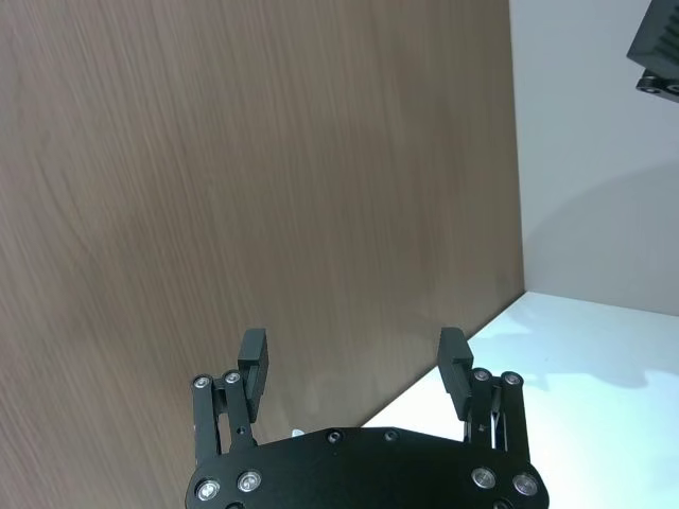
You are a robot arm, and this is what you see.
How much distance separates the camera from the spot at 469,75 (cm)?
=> 59.1
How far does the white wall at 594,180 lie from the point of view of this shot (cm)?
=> 64.0
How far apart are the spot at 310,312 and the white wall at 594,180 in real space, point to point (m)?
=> 0.499
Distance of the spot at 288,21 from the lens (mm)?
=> 386
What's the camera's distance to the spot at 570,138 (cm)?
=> 64.0
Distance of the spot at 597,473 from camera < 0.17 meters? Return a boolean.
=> False
